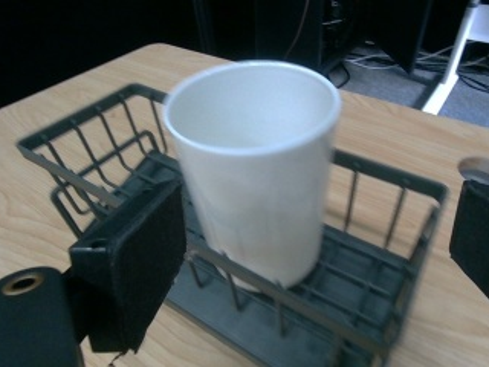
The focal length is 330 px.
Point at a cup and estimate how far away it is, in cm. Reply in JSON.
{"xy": [252, 110], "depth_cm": 17.5}
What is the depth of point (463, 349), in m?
0.205
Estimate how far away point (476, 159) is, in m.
0.343
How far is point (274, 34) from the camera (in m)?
1.470
